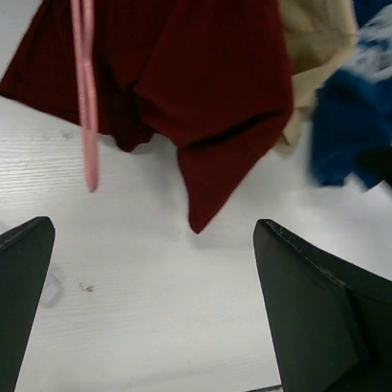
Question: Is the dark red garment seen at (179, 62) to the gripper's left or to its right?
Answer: Right, that's it.

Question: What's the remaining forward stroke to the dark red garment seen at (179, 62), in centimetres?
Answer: It's 17.8 centimetres.

